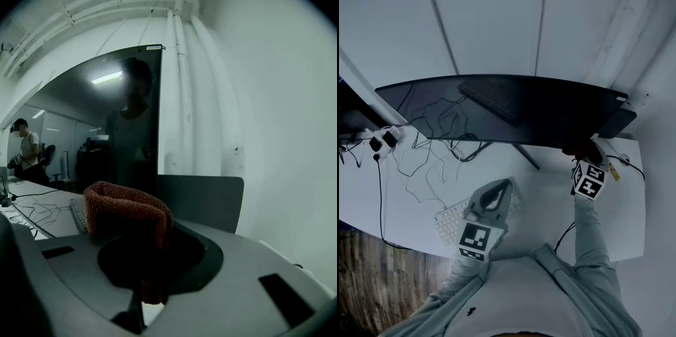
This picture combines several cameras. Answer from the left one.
The vector from the spot at column 244, row 93 to the rust-red terry cloth near column 130, row 213 has a length of 0.506 m.
The rust-red terry cloth near column 130, row 213 is at a depth of 0.071 m.
The real-world distance between the spot at column 234, row 154 and the spot at column 215, row 100 is approximately 0.219 m.
Weighing the spot at column 101, row 201 against the spot at column 244, row 93 for camera distance, the nearer is the spot at column 101, row 201.
